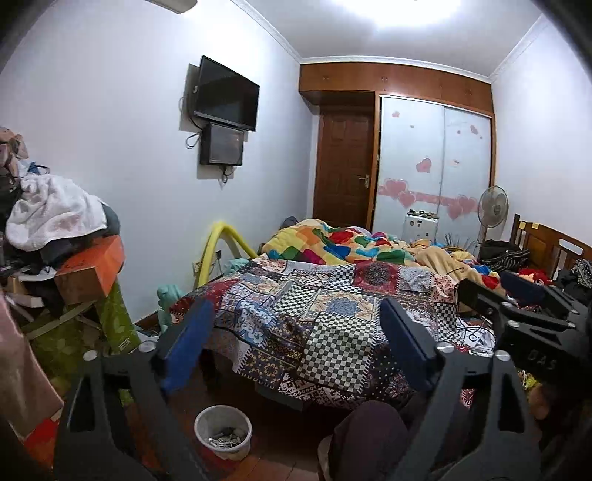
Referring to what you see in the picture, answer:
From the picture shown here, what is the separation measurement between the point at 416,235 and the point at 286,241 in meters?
1.514

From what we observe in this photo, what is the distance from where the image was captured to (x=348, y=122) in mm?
2985

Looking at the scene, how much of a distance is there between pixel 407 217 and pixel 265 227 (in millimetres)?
1497

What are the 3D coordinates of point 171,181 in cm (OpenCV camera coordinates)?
(-75.9, -35.2, 120.3)

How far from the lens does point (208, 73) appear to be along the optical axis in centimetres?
110.4

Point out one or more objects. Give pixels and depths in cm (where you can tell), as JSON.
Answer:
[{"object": "small white waste bin", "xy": [222, 450]}, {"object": "patchwork quilt", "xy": [332, 307], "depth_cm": 78.2}]

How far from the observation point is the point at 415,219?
2090mm

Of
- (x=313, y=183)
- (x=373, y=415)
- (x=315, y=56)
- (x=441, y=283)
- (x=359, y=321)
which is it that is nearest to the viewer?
(x=373, y=415)

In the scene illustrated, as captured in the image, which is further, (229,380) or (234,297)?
(229,380)

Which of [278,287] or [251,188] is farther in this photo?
[251,188]

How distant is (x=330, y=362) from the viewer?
58.6 cm

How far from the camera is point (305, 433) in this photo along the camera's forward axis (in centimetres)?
66.0

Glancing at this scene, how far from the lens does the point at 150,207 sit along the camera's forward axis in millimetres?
1095

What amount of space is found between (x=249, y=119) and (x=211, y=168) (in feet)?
1.736

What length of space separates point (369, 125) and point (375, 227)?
1.524 m

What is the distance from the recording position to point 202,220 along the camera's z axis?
5.007 ft

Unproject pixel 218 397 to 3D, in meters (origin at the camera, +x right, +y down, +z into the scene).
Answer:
(-0.347, 0.708, 0.788)

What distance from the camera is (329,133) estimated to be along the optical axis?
3144 millimetres
